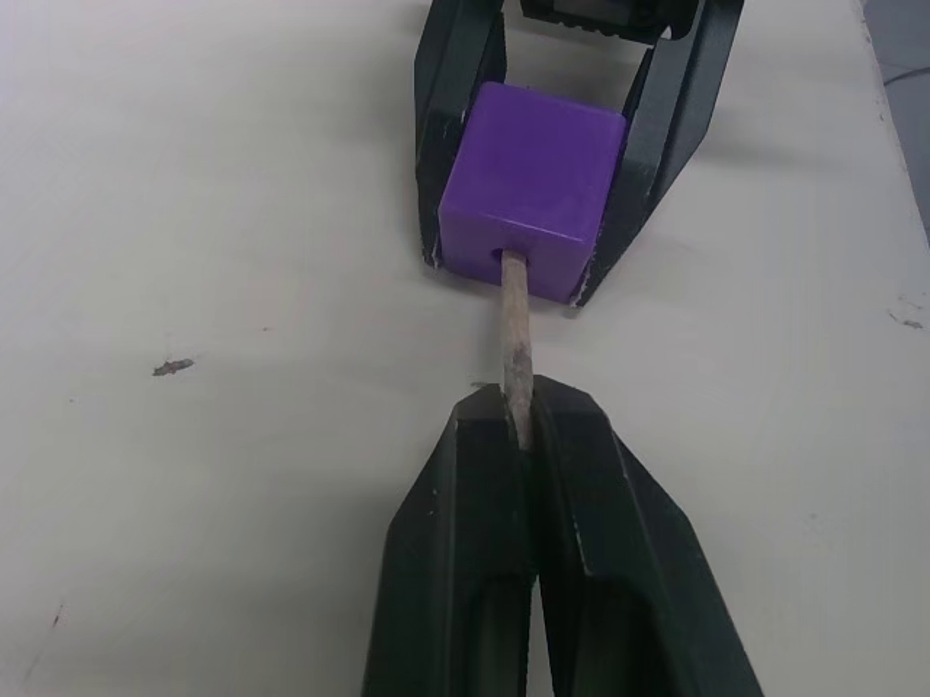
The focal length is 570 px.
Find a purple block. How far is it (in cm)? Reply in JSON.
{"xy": [534, 166], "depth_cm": 10.9}
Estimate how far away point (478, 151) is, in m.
0.110
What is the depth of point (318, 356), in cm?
11.5
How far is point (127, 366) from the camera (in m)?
0.114
